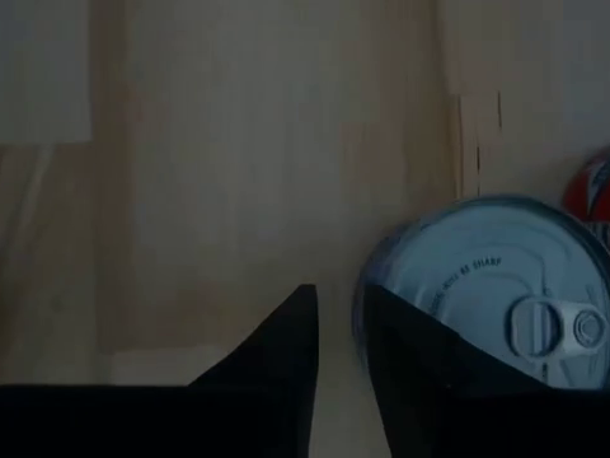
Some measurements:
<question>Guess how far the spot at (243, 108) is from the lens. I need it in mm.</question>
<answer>159</answer>
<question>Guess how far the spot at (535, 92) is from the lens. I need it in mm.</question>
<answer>169</answer>
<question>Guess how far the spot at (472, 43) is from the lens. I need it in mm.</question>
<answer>169</answer>
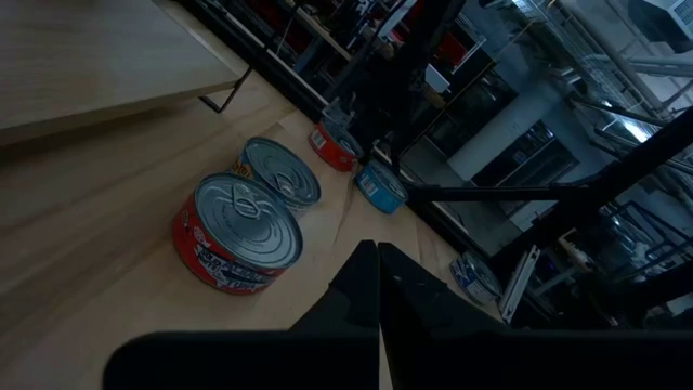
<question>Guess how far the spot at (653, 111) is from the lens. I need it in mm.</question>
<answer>3424</answer>
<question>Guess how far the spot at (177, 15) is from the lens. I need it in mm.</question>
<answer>505</answer>
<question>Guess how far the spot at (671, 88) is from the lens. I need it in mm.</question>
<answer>3346</answer>
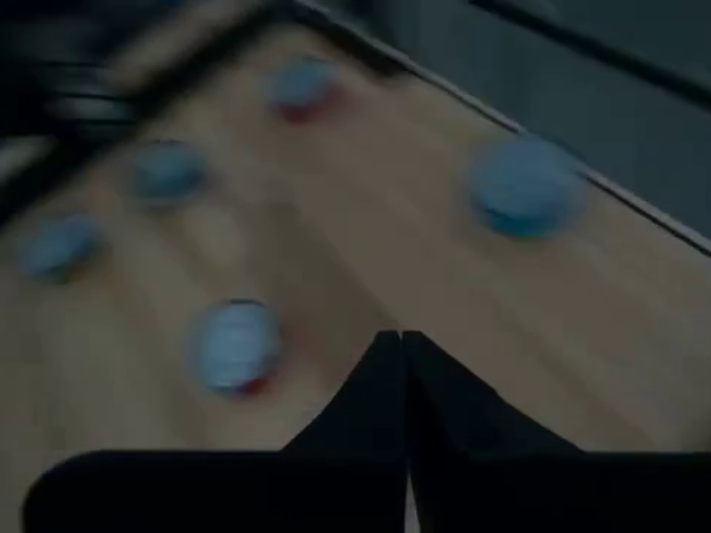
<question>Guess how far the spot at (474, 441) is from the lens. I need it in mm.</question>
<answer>60</answer>
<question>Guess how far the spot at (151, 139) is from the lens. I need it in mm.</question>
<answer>664</answer>
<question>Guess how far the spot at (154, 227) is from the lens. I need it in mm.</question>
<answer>573</answer>
